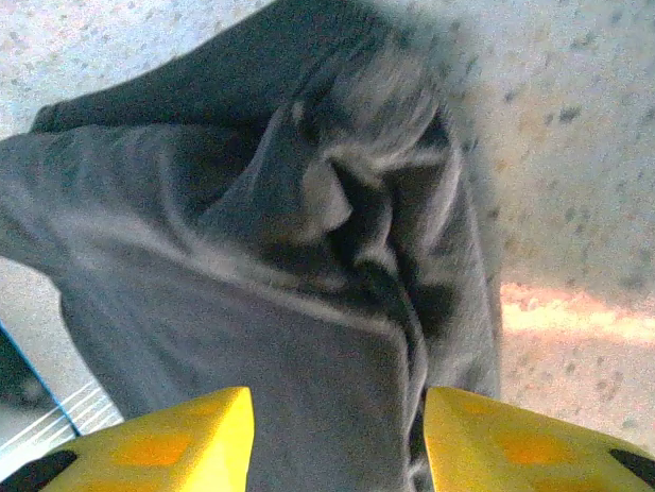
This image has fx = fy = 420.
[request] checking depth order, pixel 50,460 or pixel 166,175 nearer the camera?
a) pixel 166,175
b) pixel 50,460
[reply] b) pixel 50,460
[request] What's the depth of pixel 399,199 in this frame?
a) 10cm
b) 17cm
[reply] a) 10cm
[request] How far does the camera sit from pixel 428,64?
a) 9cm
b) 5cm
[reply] a) 9cm
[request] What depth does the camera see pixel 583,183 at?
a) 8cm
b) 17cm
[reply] a) 8cm
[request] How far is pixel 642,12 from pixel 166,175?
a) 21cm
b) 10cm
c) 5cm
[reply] b) 10cm
